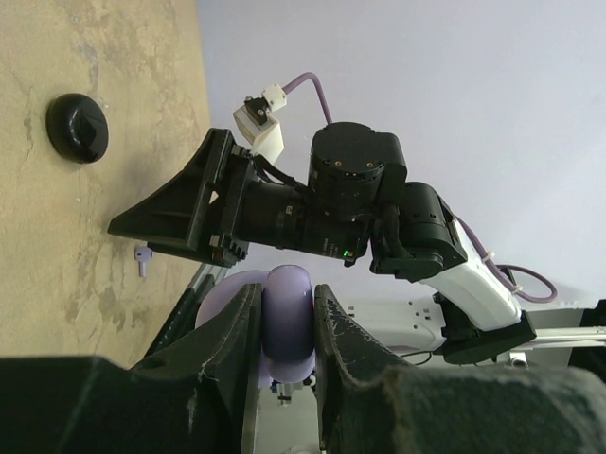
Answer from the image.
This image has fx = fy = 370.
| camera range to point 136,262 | 367 millimeters |
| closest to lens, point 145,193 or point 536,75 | point 145,193 |
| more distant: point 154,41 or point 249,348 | point 154,41 |
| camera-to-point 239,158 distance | 313 millimeters |
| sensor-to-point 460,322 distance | 480 millimeters |
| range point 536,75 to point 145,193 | 692 millimeters |
